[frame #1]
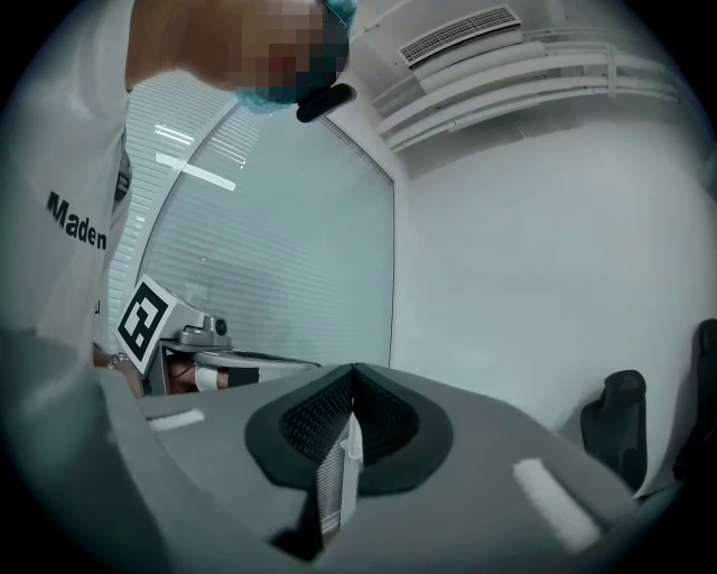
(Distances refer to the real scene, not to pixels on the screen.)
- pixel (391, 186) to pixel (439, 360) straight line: 54in
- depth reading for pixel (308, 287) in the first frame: 27in
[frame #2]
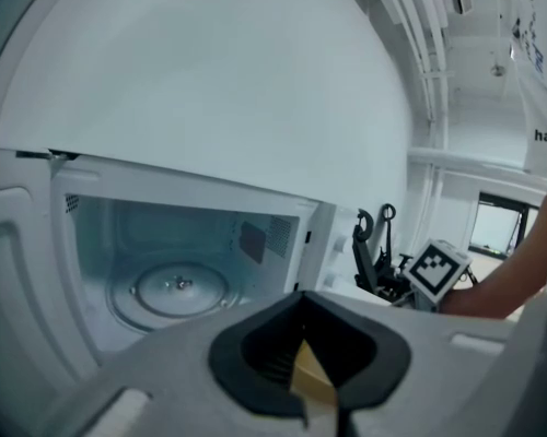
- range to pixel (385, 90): 45in
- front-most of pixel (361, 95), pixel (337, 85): pixel (337, 85)
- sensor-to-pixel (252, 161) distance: 23in
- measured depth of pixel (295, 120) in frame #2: 25in
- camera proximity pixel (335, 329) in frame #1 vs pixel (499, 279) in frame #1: pixel (335, 329) in frame #1
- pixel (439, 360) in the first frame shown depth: 42in
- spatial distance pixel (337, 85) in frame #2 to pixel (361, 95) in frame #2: 13in
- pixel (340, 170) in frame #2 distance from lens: 37in
